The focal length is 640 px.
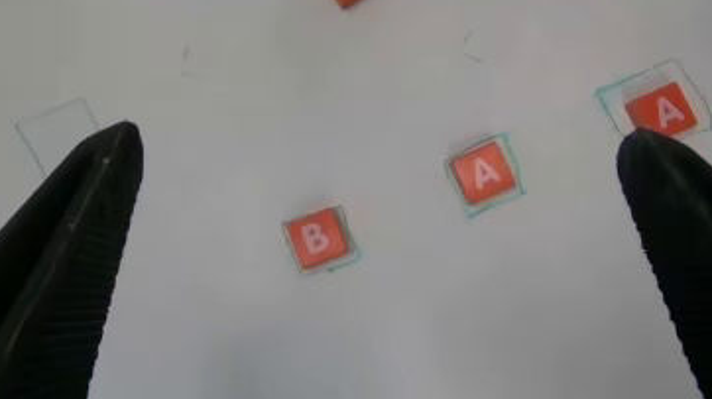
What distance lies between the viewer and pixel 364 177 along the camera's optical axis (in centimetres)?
40.6

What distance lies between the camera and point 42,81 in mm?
412

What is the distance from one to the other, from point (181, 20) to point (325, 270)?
0.191 meters

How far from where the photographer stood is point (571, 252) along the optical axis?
401 mm

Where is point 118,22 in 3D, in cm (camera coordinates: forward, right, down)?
(41.5, -16.0, -11.9)

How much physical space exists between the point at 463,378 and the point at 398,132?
157mm

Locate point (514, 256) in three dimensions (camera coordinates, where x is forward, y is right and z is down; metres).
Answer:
(0.401, 0.098, 0.035)

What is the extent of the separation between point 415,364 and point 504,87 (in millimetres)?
183

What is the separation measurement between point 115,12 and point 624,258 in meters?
0.366

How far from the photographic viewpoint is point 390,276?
400 mm

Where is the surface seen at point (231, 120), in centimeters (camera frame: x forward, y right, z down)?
(40.9, -8.2, -5.1)

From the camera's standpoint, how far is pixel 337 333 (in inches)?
15.61

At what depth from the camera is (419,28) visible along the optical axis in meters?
0.414

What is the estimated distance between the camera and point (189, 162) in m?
0.407

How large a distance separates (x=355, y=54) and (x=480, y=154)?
104 millimetres

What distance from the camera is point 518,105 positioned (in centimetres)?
40.9

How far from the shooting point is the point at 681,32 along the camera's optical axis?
41.3cm

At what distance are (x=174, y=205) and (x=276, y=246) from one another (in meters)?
0.071
